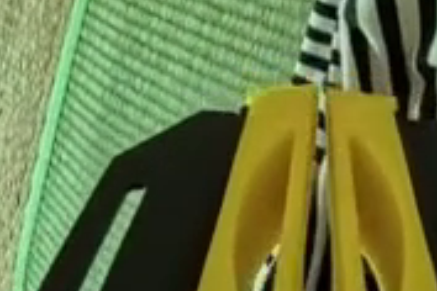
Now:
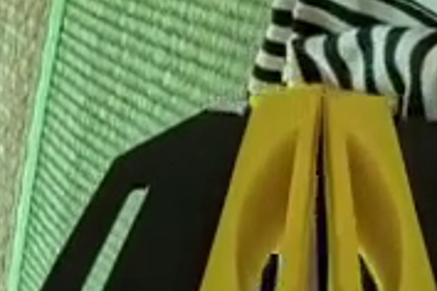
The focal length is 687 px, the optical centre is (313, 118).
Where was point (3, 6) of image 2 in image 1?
out of view
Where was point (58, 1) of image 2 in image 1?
out of view
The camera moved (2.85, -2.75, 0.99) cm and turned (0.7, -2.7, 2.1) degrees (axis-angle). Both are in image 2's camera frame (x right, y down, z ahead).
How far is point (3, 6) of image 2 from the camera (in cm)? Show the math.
In image 1: out of view, so can't triangulate
Estimated depth ≈ 34.5 cm
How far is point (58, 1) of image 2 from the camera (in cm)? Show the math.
In image 1: out of view, so can't triangulate
Estimated depth ≈ 30.2 cm
